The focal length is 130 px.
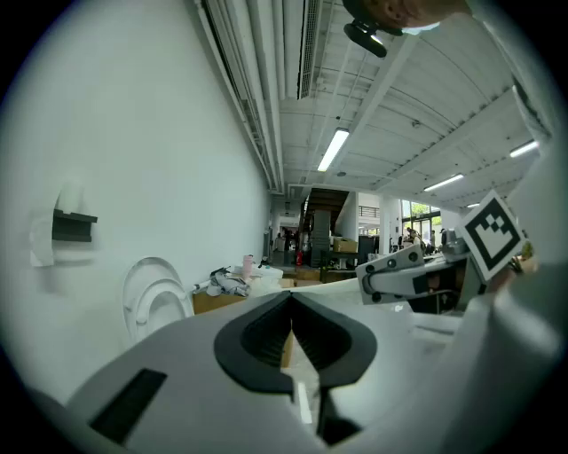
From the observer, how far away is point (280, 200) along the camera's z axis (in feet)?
16.190

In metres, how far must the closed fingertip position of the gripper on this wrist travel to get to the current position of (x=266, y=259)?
3.975

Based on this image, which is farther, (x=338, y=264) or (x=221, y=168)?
(x=338, y=264)

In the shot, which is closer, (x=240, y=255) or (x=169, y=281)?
(x=169, y=281)

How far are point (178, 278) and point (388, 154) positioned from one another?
142.50 inches

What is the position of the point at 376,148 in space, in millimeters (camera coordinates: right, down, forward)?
(1800, -1516, 2145)

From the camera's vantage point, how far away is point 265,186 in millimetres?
3788

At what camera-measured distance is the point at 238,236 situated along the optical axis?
6.490 ft

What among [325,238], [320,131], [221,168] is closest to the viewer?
[221,168]

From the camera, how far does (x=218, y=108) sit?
3.351 ft

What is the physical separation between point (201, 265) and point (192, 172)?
805 millimetres

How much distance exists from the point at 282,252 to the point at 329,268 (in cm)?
199.4

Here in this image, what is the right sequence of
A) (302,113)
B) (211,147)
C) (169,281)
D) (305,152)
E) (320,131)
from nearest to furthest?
1. (169,281)
2. (211,147)
3. (302,113)
4. (320,131)
5. (305,152)

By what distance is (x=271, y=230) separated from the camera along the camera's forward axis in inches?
174.45

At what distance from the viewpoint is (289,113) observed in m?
1.743

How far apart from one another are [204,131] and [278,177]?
2.639 metres

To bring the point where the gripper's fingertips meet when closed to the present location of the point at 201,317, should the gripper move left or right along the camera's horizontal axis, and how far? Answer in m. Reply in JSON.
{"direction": "left", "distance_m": 0.055}

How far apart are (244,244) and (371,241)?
143.93 inches

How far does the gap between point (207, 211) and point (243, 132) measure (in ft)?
4.656

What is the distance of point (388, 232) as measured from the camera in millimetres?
3455

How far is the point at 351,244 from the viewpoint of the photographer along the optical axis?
3525 mm

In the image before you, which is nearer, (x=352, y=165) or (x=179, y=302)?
(x=179, y=302)

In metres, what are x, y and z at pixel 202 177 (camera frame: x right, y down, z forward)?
(-0.726, -0.412, 1.028)

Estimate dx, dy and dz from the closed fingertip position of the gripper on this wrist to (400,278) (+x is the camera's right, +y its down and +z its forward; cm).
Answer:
(12.2, 0.8, 0.8)

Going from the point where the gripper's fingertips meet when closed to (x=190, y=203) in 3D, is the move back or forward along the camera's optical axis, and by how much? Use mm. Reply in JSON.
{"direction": "forward", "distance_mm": 799}

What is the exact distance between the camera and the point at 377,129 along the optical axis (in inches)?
66.35

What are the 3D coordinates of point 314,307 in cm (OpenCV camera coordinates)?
(1.9, 5.4, 7.9)
